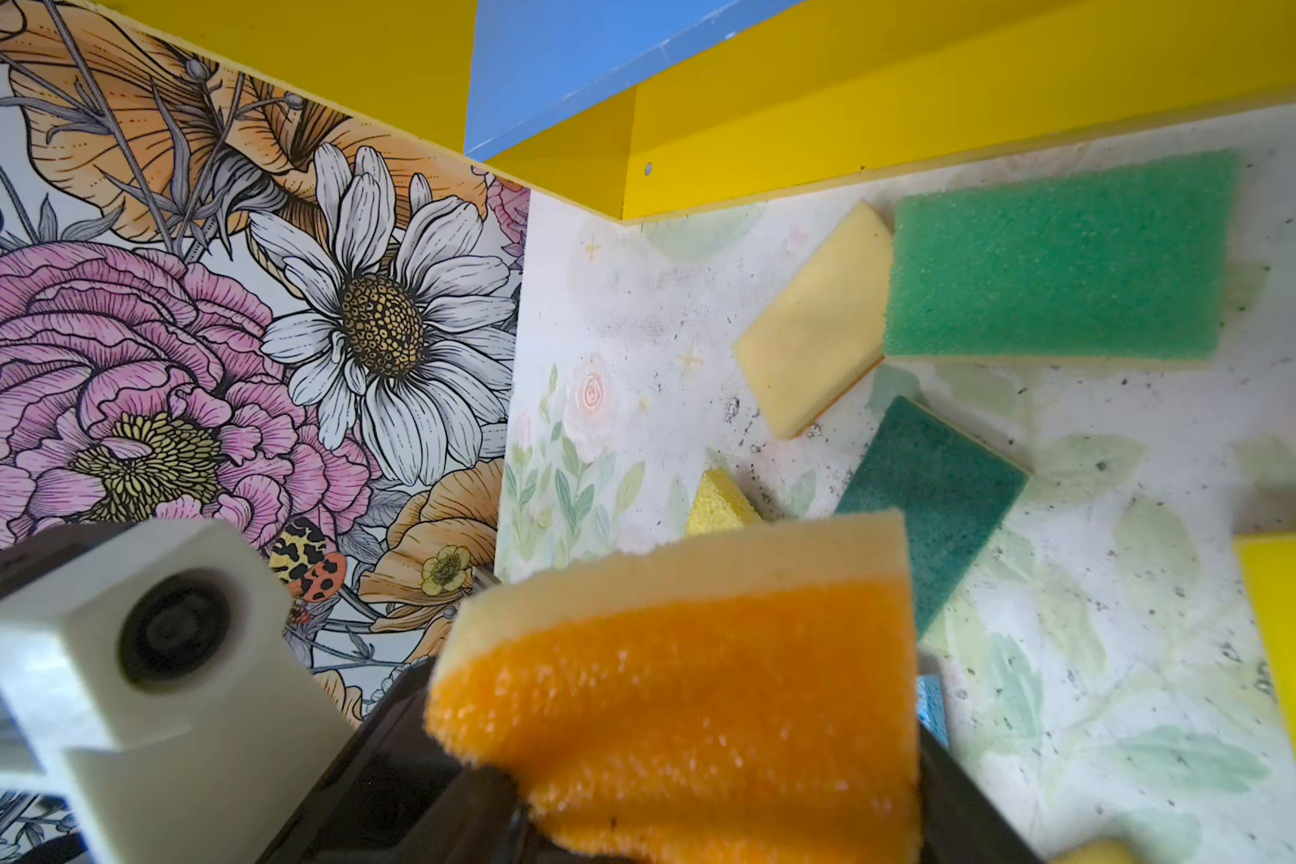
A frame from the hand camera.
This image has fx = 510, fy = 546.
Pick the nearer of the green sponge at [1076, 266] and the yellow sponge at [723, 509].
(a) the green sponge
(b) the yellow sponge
(a)

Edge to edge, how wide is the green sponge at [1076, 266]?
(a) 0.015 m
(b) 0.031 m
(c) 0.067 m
(c)

